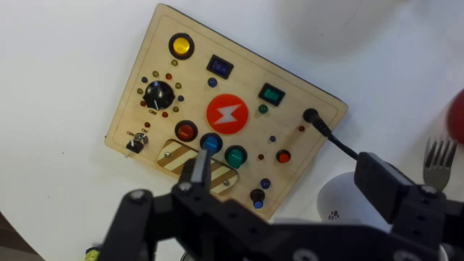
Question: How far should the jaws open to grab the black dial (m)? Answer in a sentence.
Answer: I'd estimate 0.026 metres.

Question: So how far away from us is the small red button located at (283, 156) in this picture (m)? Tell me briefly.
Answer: Looks like 0.256 metres.

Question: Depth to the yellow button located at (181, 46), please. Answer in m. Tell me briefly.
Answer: About 0.230 metres from the camera.

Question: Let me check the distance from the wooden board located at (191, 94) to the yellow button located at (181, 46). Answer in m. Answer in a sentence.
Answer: I'd say 0.043 metres.

